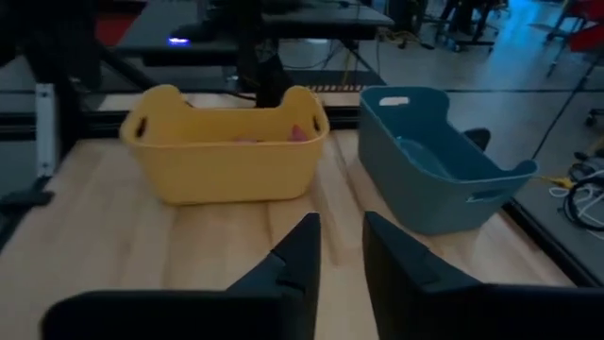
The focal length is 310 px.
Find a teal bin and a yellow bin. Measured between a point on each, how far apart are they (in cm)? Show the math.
Teal bin: pixel (445, 188), depth ≈ 37.6 cm
Yellow bin: pixel (204, 168), depth ≈ 41.6 cm
Gap in the image plane ≈ 31.0 cm
Depth gap = 41.6 − 37.6 = 4.0 cm
Straight-line distance = √(gap in the image plane² + depth gap²) = √(31.0² + 4.0²) = 31.3 cm
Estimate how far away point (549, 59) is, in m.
4.272
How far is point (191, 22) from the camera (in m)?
0.978
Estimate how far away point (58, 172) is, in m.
0.494
